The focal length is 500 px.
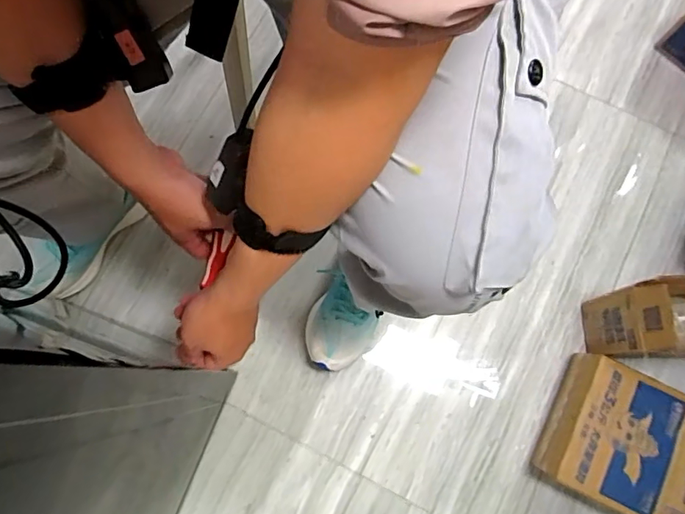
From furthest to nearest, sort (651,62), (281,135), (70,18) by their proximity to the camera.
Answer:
(651,62) > (70,18) > (281,135)

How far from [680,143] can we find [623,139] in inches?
3.84

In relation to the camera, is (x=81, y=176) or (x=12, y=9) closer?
(x=12, y=9)

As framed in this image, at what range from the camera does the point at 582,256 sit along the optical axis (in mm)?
891

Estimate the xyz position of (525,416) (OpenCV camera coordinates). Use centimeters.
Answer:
(30.3, 26.5, 84.4)

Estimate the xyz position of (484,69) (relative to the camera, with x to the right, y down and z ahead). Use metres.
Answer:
(0.089, -0.119, 0.321)

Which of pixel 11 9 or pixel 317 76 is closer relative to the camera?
pixel 317 76

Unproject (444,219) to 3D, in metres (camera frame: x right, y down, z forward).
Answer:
(0.064, -0.024, 0.323)

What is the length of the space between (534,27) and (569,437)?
62.7 cm

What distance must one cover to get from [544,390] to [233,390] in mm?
526

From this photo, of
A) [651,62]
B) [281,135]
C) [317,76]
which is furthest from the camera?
[651,62]

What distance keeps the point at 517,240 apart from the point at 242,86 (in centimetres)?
51.8

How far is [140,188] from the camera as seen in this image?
42.7 centimetres

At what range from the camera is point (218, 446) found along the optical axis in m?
0.797

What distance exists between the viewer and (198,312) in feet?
1.494

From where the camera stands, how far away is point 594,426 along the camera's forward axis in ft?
2.435

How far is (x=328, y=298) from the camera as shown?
79.1cm

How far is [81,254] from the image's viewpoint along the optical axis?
810mm

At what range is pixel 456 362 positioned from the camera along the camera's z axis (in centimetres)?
84.9

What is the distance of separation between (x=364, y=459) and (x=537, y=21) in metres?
0.691

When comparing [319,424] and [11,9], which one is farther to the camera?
[319,424]

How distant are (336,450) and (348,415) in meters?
0.058

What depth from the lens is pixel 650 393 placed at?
2.490 ft
